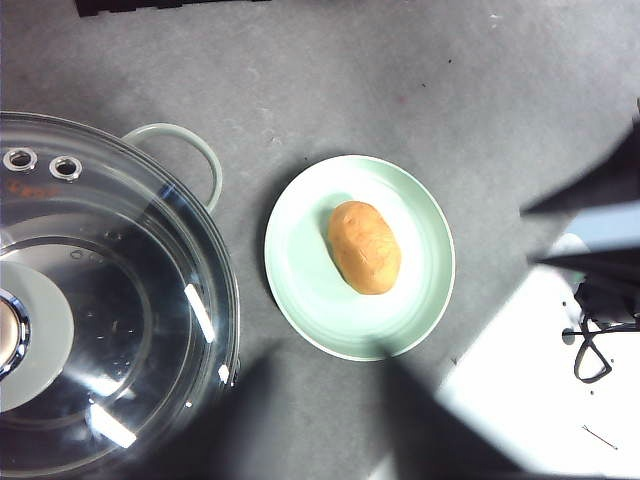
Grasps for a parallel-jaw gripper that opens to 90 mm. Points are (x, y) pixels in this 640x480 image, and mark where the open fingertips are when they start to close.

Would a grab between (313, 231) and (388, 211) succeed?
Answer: Yes

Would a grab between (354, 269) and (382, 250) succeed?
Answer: No

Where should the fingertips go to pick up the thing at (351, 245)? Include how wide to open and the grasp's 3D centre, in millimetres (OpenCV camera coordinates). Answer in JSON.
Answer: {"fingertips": [[329, 274], [393, 223]], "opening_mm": 88, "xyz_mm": [29, 9, 443]}

